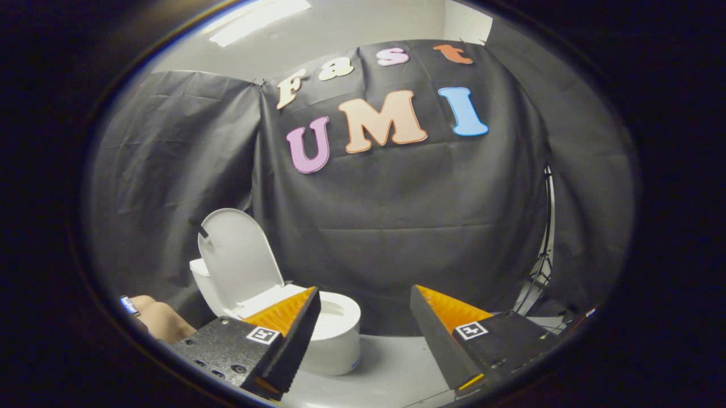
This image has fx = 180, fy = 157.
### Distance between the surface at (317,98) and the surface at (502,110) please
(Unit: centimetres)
82.6 cm

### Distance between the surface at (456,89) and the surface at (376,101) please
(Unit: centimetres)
33.6 cm

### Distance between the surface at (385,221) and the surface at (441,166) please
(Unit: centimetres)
29.7 cm

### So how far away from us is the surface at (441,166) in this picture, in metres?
0.575 m

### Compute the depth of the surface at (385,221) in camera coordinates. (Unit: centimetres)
65.3 cm

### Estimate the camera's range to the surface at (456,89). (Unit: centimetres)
50.0 cm

